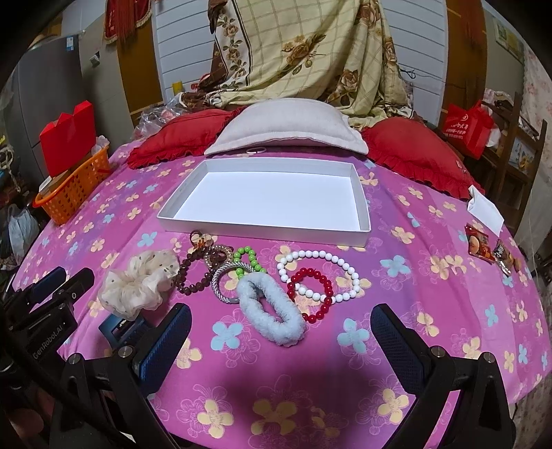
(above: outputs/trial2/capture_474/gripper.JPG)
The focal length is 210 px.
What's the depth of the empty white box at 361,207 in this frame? around 0.33 m
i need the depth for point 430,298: around 0.21 m
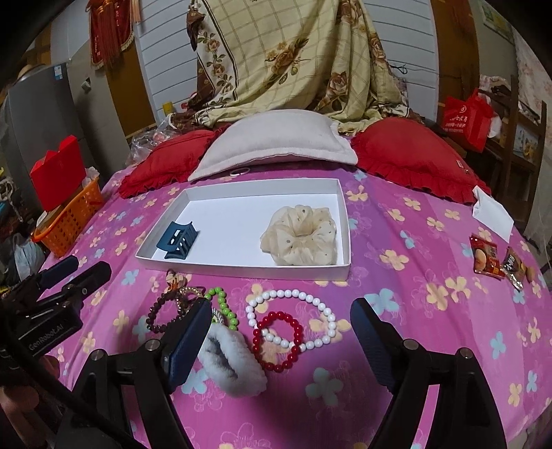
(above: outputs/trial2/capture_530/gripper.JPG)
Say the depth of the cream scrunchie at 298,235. around 0.29 m
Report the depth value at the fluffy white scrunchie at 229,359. around 0.16 m
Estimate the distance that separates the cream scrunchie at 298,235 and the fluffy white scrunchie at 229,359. around 0.19 m
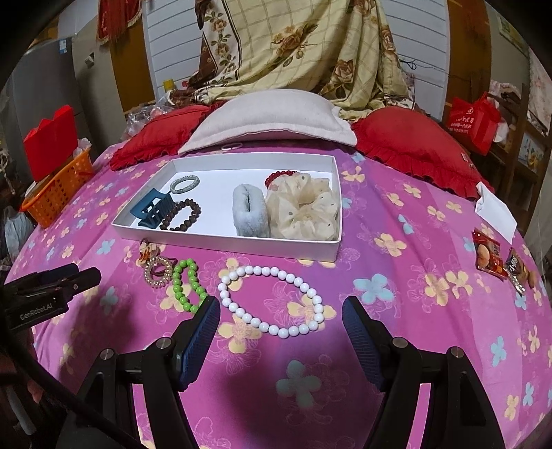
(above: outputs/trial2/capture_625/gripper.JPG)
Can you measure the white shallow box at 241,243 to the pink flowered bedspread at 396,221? around 0.21 m
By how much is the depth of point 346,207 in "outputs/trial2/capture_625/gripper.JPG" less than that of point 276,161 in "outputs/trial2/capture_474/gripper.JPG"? 0.14 m
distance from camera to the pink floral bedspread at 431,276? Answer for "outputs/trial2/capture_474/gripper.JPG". around 0.24 m
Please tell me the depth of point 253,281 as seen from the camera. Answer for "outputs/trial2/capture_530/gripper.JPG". around 0.28 m
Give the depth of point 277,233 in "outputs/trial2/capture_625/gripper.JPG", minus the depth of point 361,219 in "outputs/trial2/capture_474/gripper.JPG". -0.09 m
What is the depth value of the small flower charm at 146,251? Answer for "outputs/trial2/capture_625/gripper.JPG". around 0.25 m
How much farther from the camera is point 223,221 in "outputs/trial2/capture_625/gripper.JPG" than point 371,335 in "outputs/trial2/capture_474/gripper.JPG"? 0.09 m
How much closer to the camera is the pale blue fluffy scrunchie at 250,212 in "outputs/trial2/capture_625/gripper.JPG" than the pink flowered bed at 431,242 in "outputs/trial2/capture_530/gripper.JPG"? 0.06 m
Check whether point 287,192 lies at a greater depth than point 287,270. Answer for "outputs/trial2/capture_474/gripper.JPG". yes
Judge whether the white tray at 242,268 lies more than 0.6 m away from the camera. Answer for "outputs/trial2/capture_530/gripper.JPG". no
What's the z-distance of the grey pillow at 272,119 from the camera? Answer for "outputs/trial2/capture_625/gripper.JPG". around 0.41 m
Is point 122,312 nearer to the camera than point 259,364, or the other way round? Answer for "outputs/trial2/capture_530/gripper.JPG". point 259,364
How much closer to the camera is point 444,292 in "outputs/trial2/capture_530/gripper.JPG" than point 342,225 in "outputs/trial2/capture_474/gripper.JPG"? 0.12 m
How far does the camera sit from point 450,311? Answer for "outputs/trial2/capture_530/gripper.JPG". around 0.19 m
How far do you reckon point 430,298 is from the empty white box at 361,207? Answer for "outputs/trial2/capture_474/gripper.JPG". around 0.18 m
